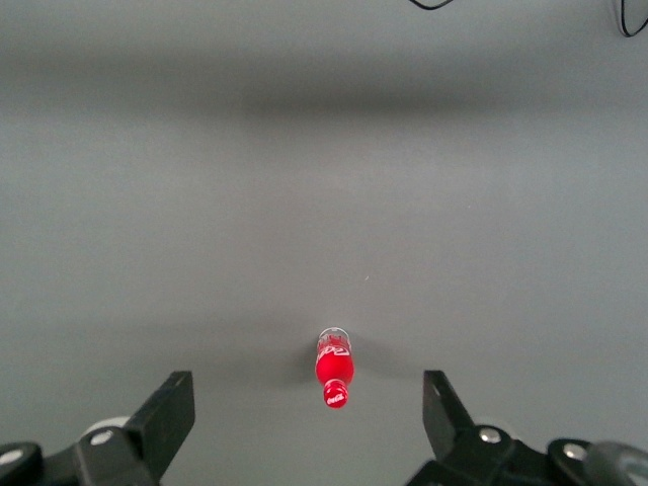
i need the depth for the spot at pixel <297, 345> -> 64.3 cm
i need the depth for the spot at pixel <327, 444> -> 66.9 cm
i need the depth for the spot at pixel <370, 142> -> 61.4 cm
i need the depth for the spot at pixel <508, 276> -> 63.3 cm
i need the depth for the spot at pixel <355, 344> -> 64.6 cm
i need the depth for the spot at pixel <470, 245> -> 62.8 cm
